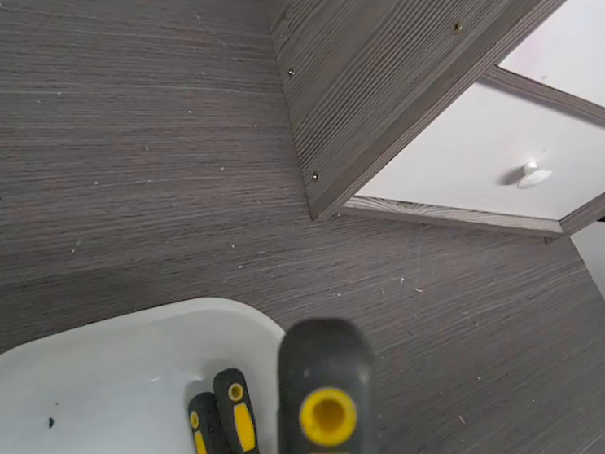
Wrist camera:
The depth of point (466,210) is 498 mm.
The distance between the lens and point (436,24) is 325 mm.
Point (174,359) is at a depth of 286 mm.
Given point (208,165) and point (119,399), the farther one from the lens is point (208,165).
